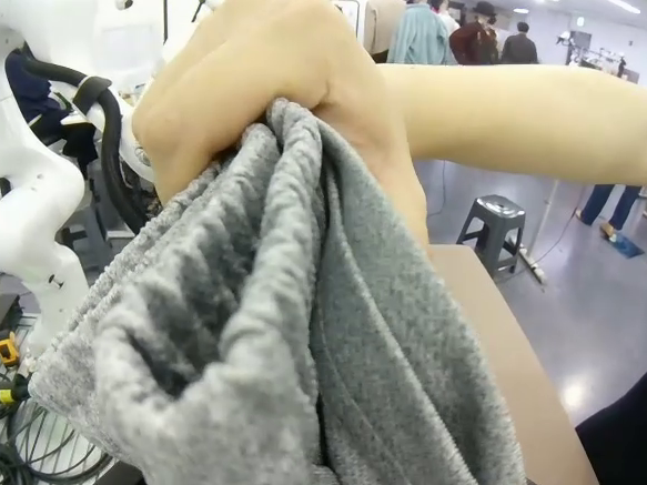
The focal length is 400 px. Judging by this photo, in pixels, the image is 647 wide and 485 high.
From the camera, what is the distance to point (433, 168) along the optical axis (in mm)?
3653

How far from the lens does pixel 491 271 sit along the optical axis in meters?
2.18

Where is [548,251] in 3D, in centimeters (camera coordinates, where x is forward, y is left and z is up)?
(253.8, -158.7, -5.2)

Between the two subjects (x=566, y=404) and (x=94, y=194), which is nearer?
(x=566, y=404)

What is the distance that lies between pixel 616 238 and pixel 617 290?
785mm

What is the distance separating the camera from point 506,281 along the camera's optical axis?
223.2 centimetres

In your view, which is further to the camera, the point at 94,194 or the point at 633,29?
the point at 633,29

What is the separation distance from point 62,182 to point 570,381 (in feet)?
6.72

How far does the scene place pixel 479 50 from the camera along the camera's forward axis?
321.4cm

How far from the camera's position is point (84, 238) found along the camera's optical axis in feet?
6.94

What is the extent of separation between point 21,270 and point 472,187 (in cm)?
338.9

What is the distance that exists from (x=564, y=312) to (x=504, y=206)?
0.71m

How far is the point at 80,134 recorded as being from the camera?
2393 mm

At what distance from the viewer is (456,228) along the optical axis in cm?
273.2

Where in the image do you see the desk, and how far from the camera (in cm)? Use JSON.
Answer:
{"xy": [509, 359], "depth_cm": 60.1}

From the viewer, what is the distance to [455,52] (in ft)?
11.00

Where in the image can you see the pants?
[289,359]

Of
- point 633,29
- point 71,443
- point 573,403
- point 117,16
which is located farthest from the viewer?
point 633,29

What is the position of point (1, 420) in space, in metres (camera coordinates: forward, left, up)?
(0.532, 0.613, -0.331)
